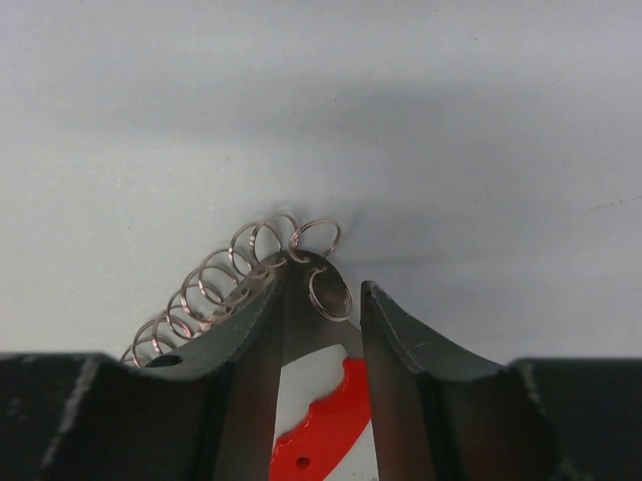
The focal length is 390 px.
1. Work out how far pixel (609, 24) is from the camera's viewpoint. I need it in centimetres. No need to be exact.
about 16 cm
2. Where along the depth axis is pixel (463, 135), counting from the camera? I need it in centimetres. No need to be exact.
about 16 cm
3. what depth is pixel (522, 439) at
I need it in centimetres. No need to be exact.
about 3 cm
